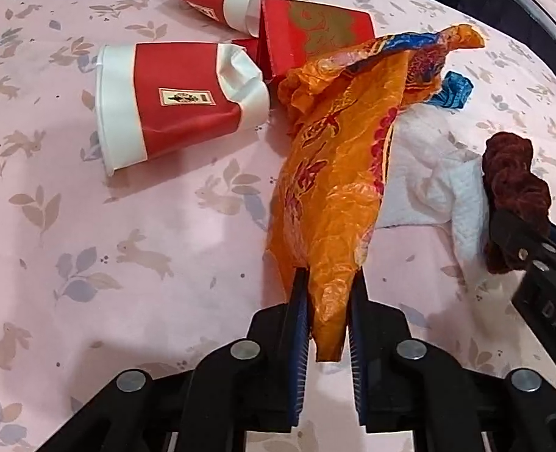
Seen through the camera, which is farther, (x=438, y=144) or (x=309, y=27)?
(x=438, y=144)

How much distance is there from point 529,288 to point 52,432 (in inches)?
7.92

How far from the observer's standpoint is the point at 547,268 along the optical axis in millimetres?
113

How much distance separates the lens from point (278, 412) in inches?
2.79

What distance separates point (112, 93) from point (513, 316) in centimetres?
25.4

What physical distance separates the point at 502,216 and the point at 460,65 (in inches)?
8.15

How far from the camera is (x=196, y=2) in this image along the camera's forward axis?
227mm

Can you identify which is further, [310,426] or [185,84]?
[185,84]

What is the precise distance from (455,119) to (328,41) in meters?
0.126

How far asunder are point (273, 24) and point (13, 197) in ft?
0.579

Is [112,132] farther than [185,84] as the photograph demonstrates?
No

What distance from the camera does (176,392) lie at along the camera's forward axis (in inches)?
3.07

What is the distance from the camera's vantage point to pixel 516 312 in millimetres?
196

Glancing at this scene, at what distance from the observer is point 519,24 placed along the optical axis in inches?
22.43

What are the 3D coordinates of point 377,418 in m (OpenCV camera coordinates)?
(0.019, 0.040, 0.068)

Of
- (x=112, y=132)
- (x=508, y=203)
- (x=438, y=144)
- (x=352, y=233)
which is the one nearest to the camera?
(x=352, y=233)

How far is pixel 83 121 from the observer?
7.75 inches

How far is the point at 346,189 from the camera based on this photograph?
11.8cm

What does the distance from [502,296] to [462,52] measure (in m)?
0.257

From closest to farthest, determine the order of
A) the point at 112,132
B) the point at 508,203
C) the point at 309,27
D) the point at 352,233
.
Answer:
the point at 352,233 < the point at 112,132 < the point at 508,203 < the point at 309,27

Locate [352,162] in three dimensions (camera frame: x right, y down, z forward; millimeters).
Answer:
(25, -21, 122)

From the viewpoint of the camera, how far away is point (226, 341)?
162 millimetres

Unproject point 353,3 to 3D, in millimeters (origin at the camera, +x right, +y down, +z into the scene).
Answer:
(67, -210, 307)
